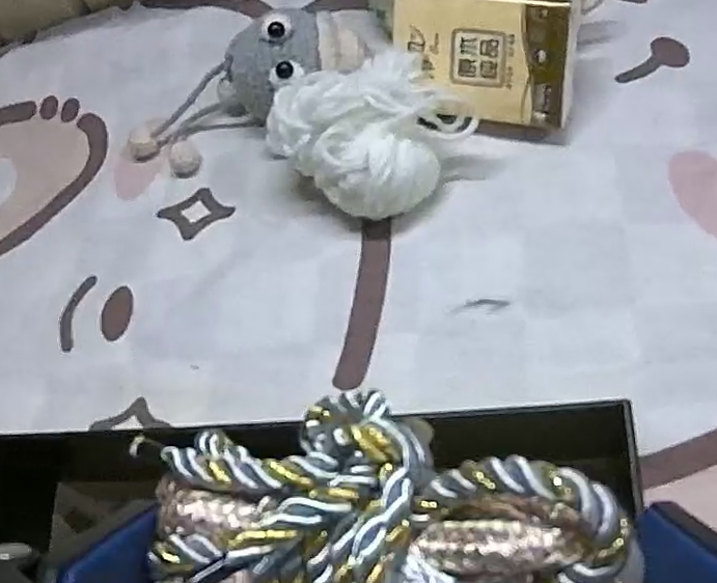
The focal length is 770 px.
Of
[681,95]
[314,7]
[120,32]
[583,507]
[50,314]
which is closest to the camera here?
[583,507]

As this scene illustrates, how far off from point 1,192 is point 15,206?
1.7cm

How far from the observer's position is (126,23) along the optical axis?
40.0cm

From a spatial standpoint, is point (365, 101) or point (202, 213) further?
point (202, 213)

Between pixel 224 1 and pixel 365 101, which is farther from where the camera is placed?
pixel 224 1

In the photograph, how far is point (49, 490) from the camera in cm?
24.9

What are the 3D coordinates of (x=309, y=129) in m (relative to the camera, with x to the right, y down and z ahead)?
(-0.018, -0.060, 0.284)

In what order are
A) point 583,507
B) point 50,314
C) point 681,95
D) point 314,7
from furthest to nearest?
point 314,7 > point 50,314 > point 681,95 > point 583,507

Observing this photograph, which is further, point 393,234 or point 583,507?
point 393,234

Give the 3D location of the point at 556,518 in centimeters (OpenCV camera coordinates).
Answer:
(3.1, 3.6, 11.7)

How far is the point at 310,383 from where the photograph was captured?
280 mm

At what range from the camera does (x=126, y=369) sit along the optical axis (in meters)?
0.302

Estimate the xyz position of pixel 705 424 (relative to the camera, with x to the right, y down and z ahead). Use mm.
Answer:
(115, 44, 238)

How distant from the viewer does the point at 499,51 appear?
291 millimetres

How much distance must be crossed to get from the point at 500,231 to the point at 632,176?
5.8cm

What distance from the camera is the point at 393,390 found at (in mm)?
271

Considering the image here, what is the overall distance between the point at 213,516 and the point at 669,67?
0.280 metres

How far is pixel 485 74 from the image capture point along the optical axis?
0.974ft

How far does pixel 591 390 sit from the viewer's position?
25.3cm

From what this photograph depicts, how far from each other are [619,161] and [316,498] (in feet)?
0.732

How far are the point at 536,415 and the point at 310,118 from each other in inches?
5.81

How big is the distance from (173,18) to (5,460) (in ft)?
0.846

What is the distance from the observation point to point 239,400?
0.931 ft
